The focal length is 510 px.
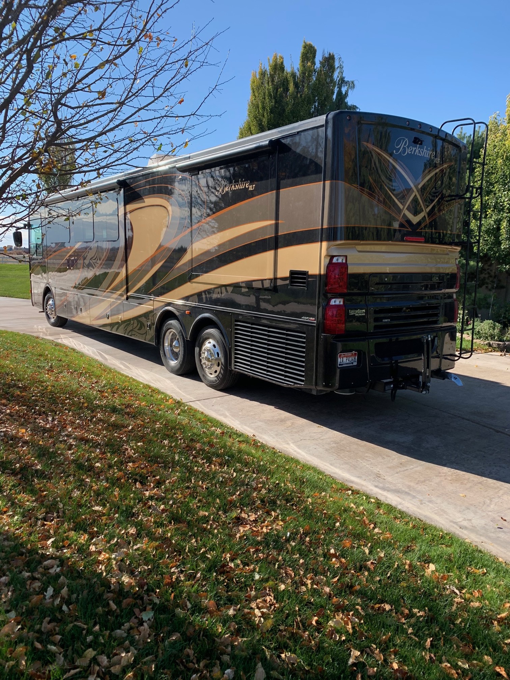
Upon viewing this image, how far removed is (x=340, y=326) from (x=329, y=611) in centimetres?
316

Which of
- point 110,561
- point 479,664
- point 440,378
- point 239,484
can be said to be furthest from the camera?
point 440,378

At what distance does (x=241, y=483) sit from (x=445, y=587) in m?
1.75

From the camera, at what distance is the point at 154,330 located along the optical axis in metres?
8.77

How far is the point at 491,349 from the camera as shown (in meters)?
11.7

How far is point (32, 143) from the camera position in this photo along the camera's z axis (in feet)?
15.3

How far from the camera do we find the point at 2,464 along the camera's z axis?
4121 millimetres

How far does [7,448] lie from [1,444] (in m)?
0.10

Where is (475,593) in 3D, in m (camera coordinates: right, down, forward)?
(1.36, 1.56, 3.15)

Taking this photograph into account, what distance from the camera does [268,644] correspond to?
8.51 ft

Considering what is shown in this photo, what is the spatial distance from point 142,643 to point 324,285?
384cm

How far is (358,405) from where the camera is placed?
7234 millimetres

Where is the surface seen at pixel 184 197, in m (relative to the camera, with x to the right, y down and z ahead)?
(-1.06, -2.15, 7.70)

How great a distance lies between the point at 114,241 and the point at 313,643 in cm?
844

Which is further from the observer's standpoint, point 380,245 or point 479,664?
point 380,245

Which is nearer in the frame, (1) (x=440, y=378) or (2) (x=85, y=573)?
(2) (x=85, y=573)

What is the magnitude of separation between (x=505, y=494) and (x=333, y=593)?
2.39 meters

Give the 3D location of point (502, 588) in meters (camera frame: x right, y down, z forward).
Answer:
(1.57, 1.57, 3.23)

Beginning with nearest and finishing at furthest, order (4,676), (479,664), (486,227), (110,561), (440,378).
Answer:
1. (4,676)
2. (479,664)
3. (110,561)
4. (440,378)
5. (486,227)

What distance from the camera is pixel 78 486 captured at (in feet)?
13.0

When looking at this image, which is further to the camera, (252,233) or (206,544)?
(252,233)

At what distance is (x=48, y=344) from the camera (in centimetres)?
1041

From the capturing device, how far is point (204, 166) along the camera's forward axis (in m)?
7.16
